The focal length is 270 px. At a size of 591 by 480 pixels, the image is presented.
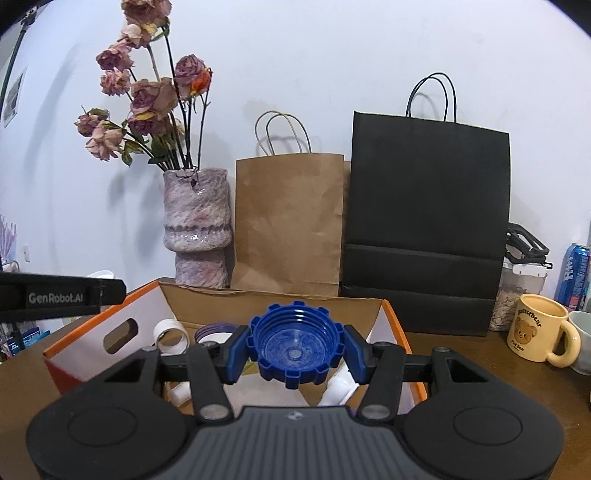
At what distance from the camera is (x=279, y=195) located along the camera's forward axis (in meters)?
0.46

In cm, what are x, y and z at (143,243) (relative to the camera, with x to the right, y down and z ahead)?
(-40.8, -6.0, 64.7)

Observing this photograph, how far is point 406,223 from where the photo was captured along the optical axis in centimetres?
36.9

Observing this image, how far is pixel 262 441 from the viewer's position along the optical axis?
1.83 inches

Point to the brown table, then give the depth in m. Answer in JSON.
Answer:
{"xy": [480, 354], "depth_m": 0.318}

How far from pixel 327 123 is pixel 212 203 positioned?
25.8 cm

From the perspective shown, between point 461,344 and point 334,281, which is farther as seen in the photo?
point 334,281

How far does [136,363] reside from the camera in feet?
0.25

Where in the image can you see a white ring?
[171, 332]

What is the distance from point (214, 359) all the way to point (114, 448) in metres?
0.06

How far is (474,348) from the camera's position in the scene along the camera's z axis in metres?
0.34

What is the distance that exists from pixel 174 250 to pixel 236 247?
0.12 metres

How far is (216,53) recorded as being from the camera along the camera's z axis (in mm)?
464

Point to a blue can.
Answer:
[574, 274]

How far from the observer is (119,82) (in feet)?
1.18

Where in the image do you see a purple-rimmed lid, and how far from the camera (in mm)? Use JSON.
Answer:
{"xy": [214, 330], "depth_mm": 365}

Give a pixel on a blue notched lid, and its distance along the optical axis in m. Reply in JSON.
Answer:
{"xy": [296, 343], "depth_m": 0.142}

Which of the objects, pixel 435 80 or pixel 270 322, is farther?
pixel 435 80

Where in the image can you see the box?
(273,299)

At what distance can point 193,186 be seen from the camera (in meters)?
0.43

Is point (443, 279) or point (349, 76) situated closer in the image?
point (443, 279)

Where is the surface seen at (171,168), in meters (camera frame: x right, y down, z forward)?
(-0.236, -0.185, 0.455)

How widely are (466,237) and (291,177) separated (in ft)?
0.98
